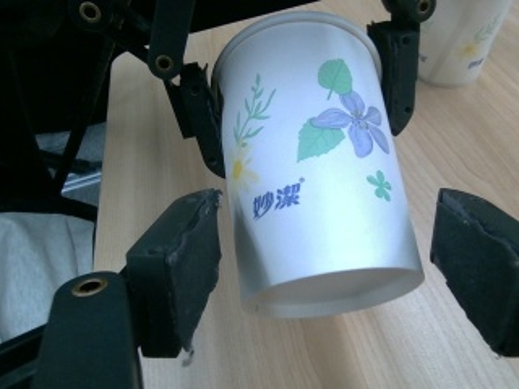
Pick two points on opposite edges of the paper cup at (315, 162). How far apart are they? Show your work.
Real size ~ 4.1 cm
Edge pixels: (226, 174), (394, 152)
Apparent size = sqrt((394 - 226)**2 + (174 - 152)**2) = 169 px
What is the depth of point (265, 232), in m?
0.076
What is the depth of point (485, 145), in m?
0.247
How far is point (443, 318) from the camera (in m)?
0.177
